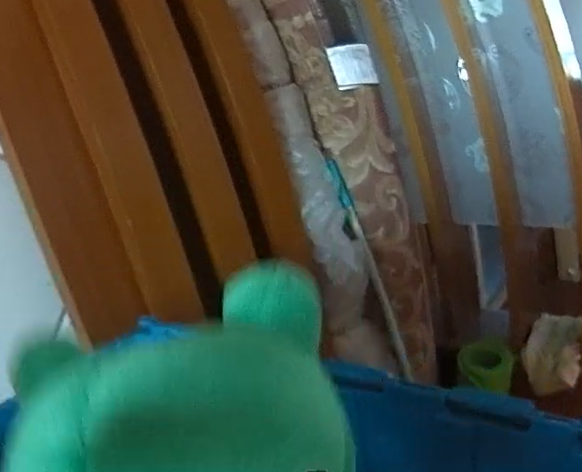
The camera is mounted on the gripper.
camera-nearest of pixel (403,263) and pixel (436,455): pixel (436,455)
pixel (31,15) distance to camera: 73 centimeters
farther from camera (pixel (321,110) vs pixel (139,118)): pixel (321,110)
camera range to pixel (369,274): 115 centimeters
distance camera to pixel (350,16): 113 centimeters
